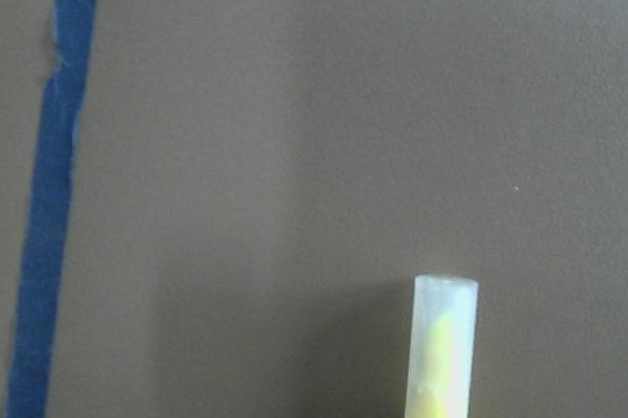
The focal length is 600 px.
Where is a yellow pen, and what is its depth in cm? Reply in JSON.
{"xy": [444, 305], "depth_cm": 14.8}
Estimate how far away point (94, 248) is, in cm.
15.0
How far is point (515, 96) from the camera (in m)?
0.158
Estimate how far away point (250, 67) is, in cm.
15.3
